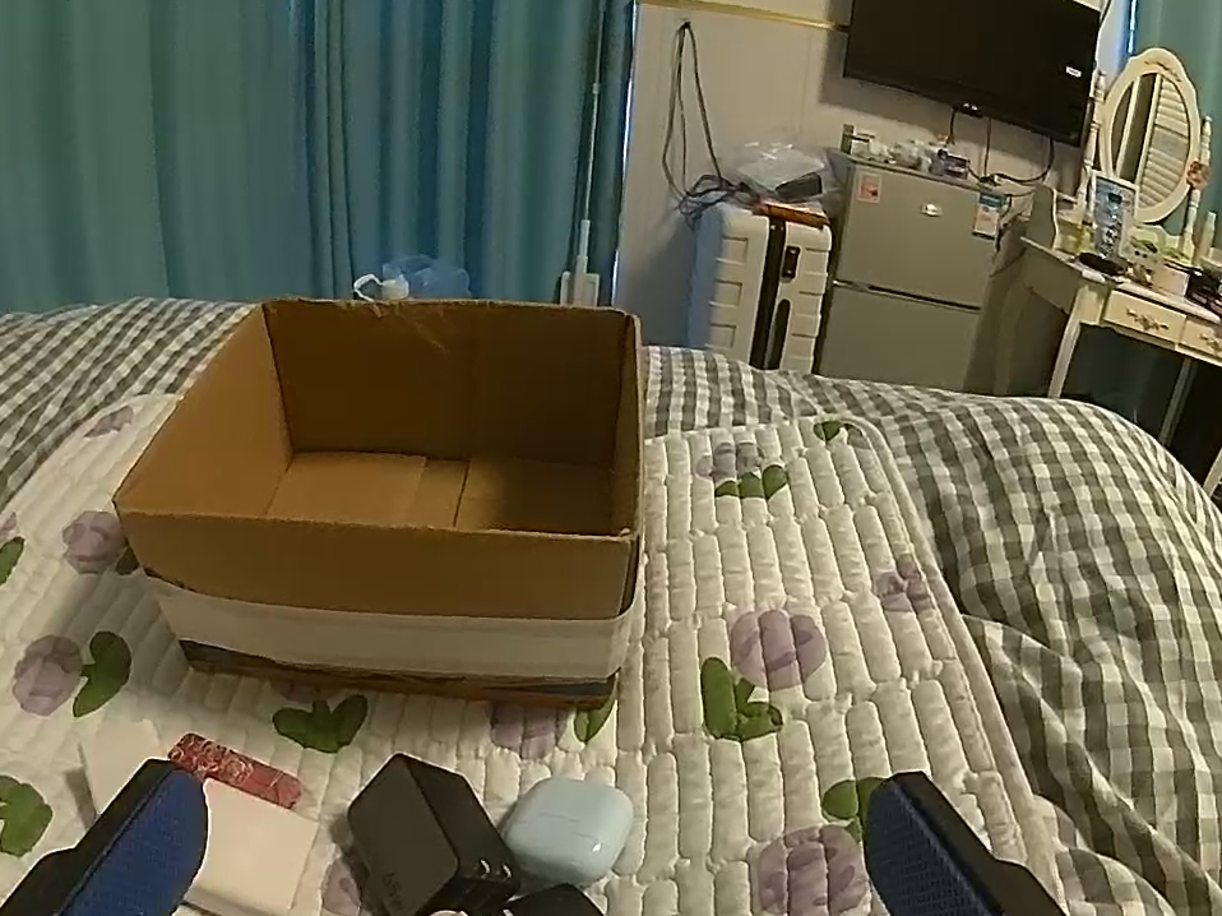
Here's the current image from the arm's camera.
**Question:** The pale blue earbud case seen at (570, 824) is the target. Does the small fridge seen at (906, 260) need to go farther from the camera or closer to it to reach it? Pick one.
[A] closer [B] farther
**Answer:** A

**Question:** The pale blue earbud case seen at (570, 824): which way does the small fridge seen at (906, 260) have to move to get there, right or left?
[A] right [B] left
**Answer:** B

**Question:** With the camera as the reference point, is the black charger closer or farther than the small fridge seen at (906, 260)?
[A] farther [B] closer
**Answer:** B

**Question:** Is the pale blue earbud case seen at (570, 824) more than 100 millimeters wide?
[A] Yes [B] No
**Answer:** B

**Question:** Horizontal direction for moving the small fridge seen at (906, 260) to the open cardboard box seen at (402, 567)? (left/right)
[A] left [B] right
**Answer:** A

**Question:** To bring the small fridge seen at (906, 260) to the black charger, should the robot move it toward the left or the right side of the image?
[A] right [B] left
**Answer:** B

